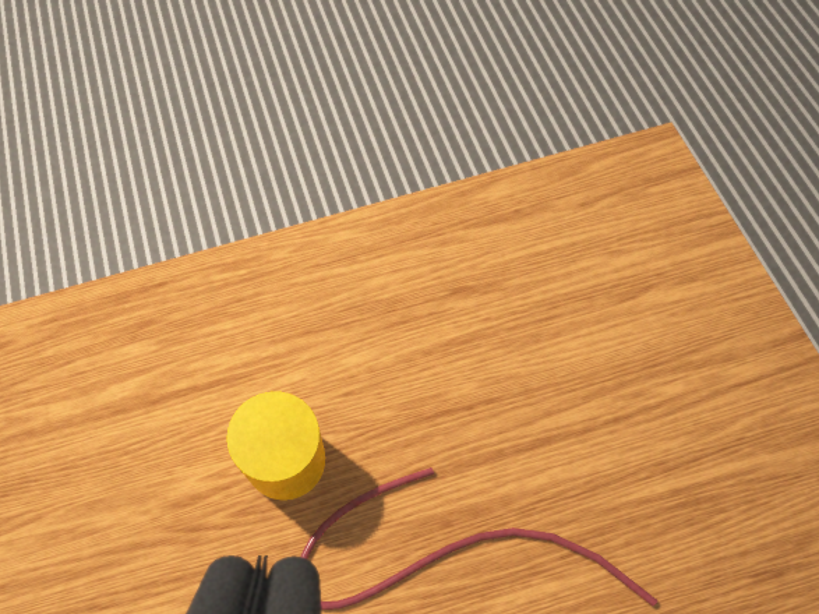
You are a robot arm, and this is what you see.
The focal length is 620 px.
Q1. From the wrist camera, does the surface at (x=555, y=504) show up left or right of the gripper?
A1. right

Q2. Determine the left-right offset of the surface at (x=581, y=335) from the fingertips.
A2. right 215mm

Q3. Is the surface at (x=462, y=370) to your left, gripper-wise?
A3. no

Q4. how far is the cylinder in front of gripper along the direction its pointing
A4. roughly 242mm

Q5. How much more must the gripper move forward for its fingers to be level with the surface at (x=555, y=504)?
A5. roughly 276mm

